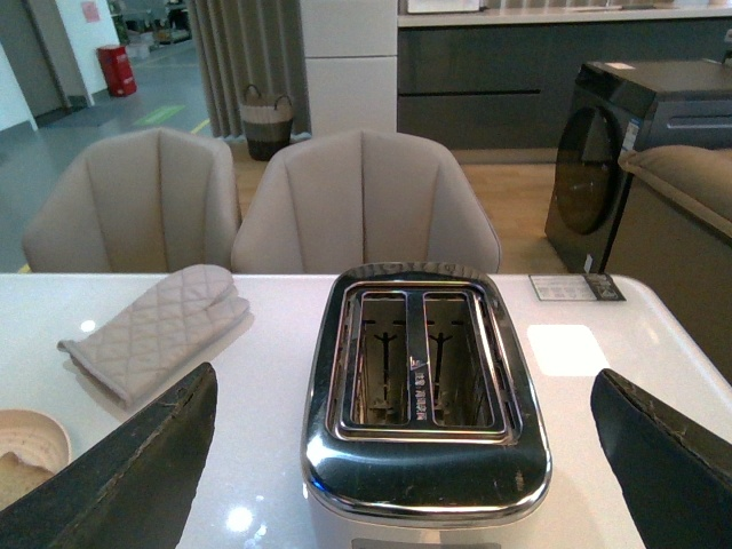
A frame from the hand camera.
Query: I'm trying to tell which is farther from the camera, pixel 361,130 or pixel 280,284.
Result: pixel 361,130
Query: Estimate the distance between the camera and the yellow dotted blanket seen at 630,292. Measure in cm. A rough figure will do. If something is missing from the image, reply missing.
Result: missing
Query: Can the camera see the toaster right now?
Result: yes
